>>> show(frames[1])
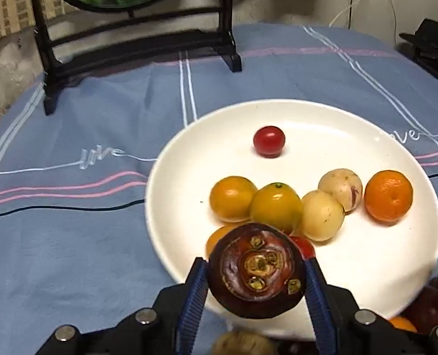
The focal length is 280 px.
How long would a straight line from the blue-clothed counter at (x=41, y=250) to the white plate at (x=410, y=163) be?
Approximately 0.371 meters.

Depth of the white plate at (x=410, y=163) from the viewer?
Its depth is about 0.234 meters.

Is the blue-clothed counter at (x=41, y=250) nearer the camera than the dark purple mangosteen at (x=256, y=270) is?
no

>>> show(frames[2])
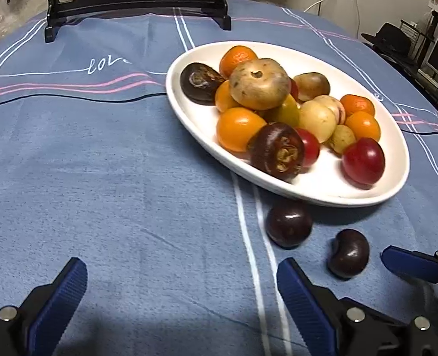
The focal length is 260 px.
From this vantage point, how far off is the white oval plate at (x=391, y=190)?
Roughly 0.178 meters.

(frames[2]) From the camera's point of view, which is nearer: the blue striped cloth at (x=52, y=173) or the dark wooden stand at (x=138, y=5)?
The closer one is the blue striped cloth.

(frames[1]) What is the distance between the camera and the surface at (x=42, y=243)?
It's roughly 0.224 meters from the lens.

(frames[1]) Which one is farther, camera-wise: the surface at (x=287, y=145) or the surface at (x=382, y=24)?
Looks like the surface at (x=382, y=24).

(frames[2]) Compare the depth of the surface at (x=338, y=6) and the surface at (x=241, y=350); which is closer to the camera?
The surface at (x=241, y=350), I think.

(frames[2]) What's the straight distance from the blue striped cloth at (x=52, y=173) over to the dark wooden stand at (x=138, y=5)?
Around 0.434 meters, point to point.

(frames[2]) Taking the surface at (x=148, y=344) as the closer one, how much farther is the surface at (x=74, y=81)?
The surface at (x=74, y=81) is 0.143 meters farther back.

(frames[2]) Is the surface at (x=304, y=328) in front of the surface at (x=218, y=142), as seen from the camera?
yes

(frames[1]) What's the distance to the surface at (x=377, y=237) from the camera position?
0.207 meters.

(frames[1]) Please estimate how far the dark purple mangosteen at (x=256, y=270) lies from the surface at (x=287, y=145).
The distance is about 0.211 meters.

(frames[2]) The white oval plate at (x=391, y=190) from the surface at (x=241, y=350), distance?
Somewhere around 0.160 meters.

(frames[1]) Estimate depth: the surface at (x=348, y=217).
Roughly 0.224 meters.

